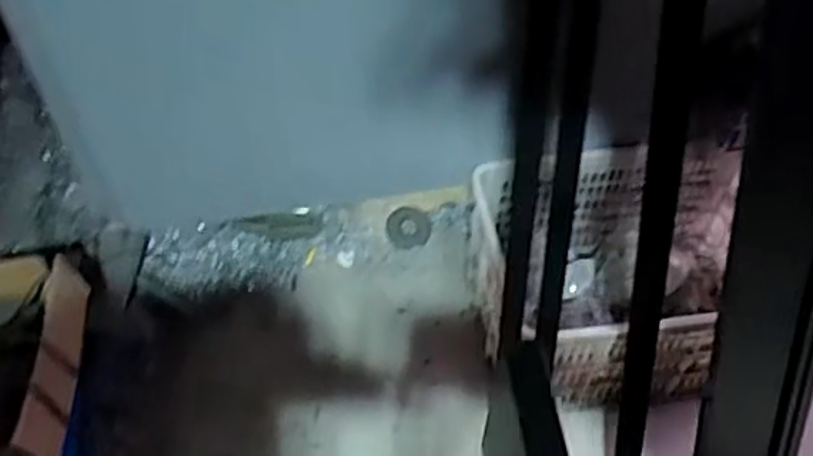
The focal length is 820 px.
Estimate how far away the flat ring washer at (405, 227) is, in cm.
168.8
